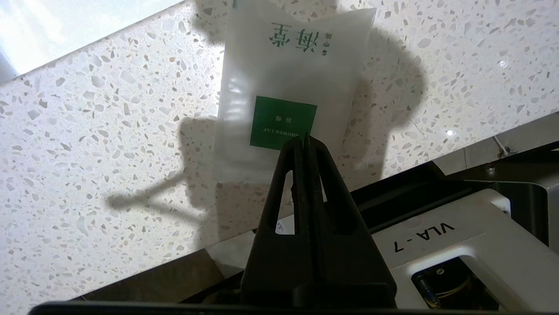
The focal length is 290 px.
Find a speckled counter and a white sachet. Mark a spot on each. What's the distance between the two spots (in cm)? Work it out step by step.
Speckled counter: at (87, 131), depth ≈ 14.5 cm
White sachet: at (288, 82), depth ≈ 12.9 cm
Offset across the image ≈ 10.5 cm
Depth offset = 14.5 - 12.9 = 1.6 cm
Straight-line distance = sqrt(offset across the image^2 + depth offset^2) = sqrt(10.5^2 + 1.6^2) = 10.6 cm
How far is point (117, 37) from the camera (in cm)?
12.9
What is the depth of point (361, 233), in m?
0.085
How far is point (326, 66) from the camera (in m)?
0.126
